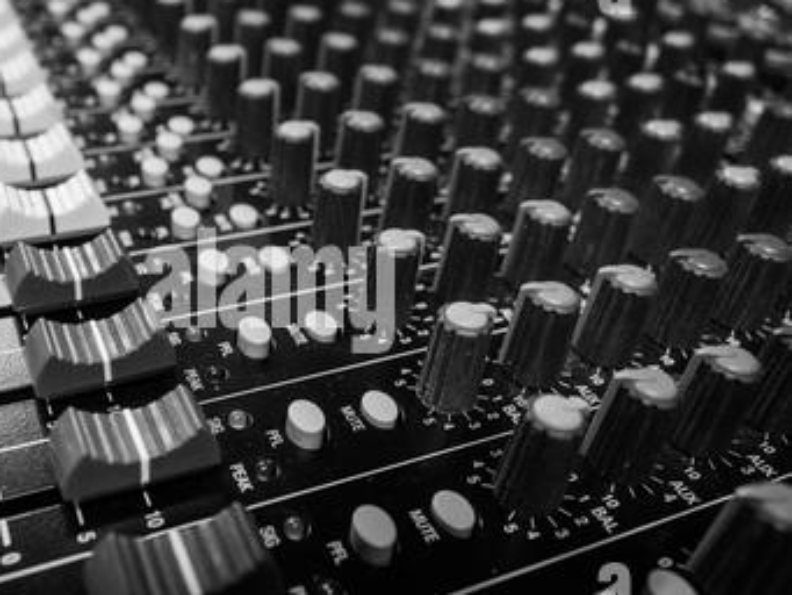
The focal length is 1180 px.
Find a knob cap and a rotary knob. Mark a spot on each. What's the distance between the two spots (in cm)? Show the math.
Knob cap: pixel (180, 575), depth ≈ 13.5 cm
Rotary knob: pixel (542, 456), depth ≈ 14.7 cm
Offset in the image plane ≈ 4.6 cm
Depth offset = 14.7 - 13.5 = 1.2 cm
Distance = √(offset in the image plane² + depth offset²) = √(4.6² + 1.2²) = 4.8 cm
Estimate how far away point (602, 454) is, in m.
0.16
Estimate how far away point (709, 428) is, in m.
0.16
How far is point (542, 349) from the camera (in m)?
0.17
